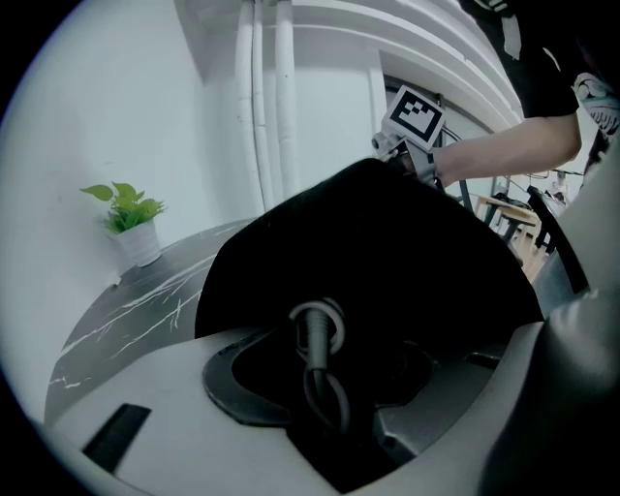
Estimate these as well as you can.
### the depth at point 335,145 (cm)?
74.2 cm

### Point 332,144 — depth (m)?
0.735 m

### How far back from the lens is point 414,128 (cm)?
11.4 cm

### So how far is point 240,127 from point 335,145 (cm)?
51.5 cm

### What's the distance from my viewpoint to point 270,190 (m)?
0.650 m

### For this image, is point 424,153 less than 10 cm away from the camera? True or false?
false

